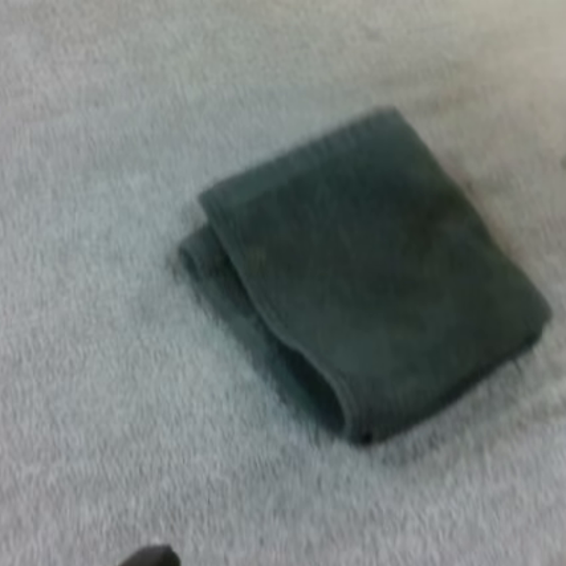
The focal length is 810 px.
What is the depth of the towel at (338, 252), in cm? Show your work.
True size ≈ 15.2 cm
Endpoints: (269, 162), (452, 400)
Size in the image = √((452 − 269)² + (400 − 162)²) = 300 px
Distance from the camera = focal length × true size ÷ size in the image = 810 × 15.2 ÷ 300 = 41.0 cm
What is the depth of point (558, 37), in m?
0.565
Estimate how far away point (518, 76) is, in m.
0.530
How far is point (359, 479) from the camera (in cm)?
36.1
